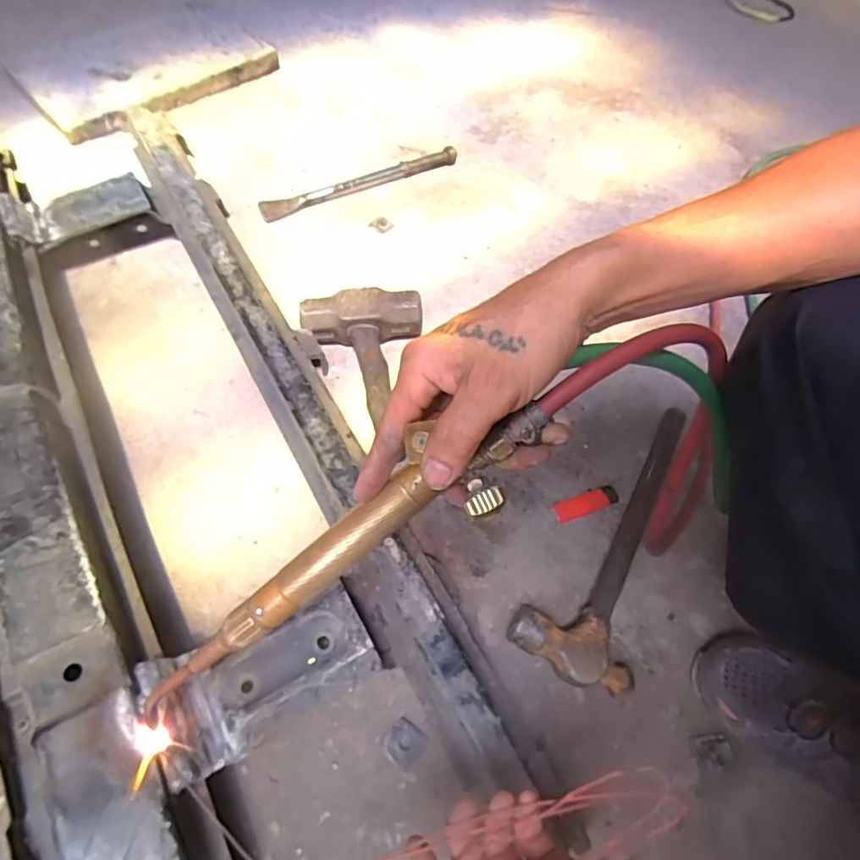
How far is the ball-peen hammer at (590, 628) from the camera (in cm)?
62.2
